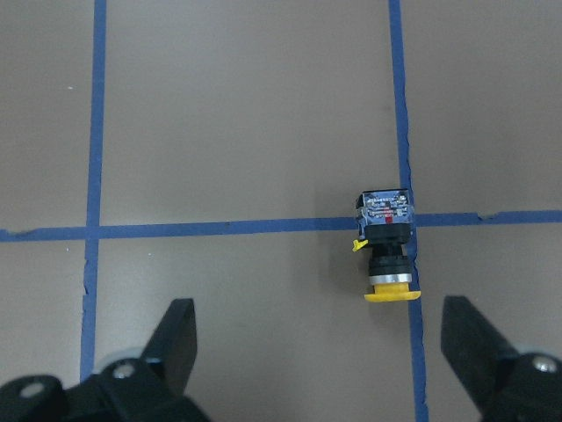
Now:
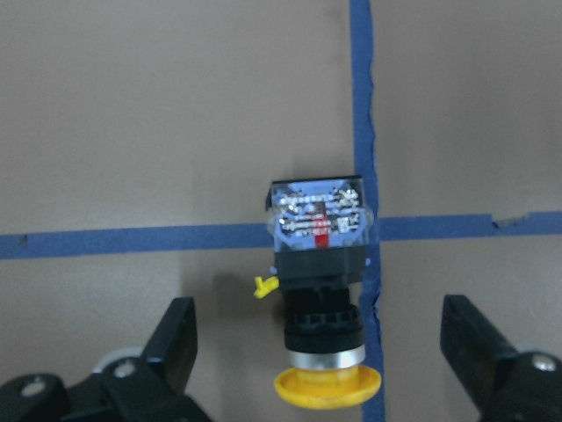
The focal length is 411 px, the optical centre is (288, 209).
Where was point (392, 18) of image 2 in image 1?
[418, 109]
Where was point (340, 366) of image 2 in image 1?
[399, 280]
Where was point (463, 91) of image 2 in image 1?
[458, 147]
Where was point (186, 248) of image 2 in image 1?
[312, 229]
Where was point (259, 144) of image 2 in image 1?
[349, 175]
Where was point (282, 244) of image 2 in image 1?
[369, 221]
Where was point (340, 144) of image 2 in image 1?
[392, 175]
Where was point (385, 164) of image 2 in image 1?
[417, 186]
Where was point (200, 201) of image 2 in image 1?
[319, 205]
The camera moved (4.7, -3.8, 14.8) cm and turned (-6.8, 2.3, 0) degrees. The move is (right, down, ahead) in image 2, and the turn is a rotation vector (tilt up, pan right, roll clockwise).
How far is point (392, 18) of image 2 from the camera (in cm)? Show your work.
Same point in image 1: (418, 109)
Lens distortion: small
Corrected for the turn = (418, 109) rotated by (6.8, -2.3, 0) degrees = (404, 57)
Disparity in y = 57 - 18 = 39 px
Pixels from centre = 57 - 209 = -152 px
Depth = (focal length × move down - pixels from centre × move ahead) / disparity = (411 × (-3.8) - (-152) × 14.8) / 39 = (-1561.8 - (-2249.6)) / 39 = 687.8 / 39 = 17.6 cm
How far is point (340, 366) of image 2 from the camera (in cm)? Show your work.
Same point in image 1: (399, 280)
Lens distortion: small
Corrected for the turn = (399, 280) rotated by (6.8, -2.3, 0) degrees = (380, 230)
Disparity in y = 230 - 366 = -136 px
Pixels from centre = 230 - 209 = 21 px
Depth = (focal length × move down - pixels from centre × move ahead) / disparity = (411 × (-3.8) - 21 × 14.8) / (-136) = (-1561.8 - 310.8) / (-136) = -1872.6 / (-136) = 13.8 cm
